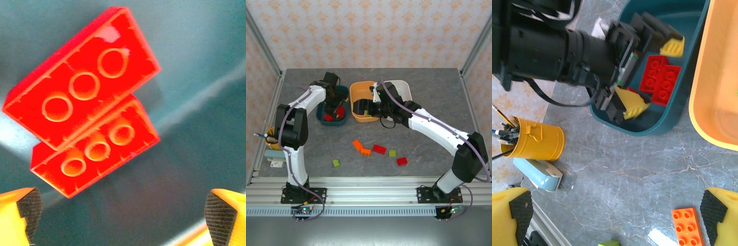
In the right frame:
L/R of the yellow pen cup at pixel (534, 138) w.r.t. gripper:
left
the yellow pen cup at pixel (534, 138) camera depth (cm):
43.3
